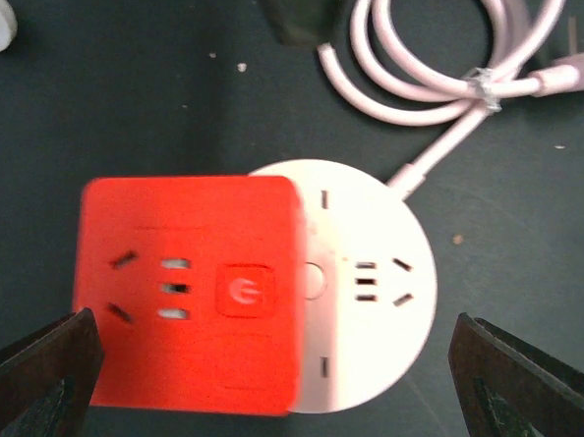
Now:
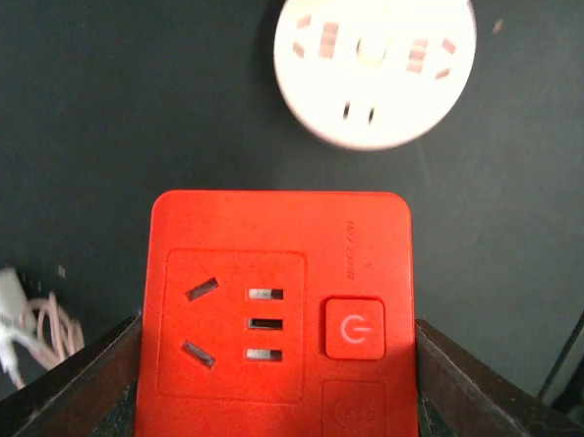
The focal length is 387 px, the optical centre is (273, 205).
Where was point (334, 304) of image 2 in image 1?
moved
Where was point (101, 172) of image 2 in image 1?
out of view
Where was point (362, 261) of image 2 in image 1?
moved
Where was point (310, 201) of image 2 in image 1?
moved
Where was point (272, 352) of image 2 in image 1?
moved
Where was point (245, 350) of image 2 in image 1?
moved
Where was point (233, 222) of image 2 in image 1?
moved
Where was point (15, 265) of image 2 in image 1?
out of view
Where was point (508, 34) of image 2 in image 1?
[474, 243]
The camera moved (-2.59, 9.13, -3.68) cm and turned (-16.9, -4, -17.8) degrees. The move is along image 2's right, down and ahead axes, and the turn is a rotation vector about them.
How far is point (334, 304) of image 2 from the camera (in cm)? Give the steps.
Same point in image 1: it moved, so can't triangulate
Depth by eye ≈ 8.1 cm
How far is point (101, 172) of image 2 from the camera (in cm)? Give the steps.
Same point in image 1: out of view, so can't triangulate
Depth by eye ≈ 24.9 cm
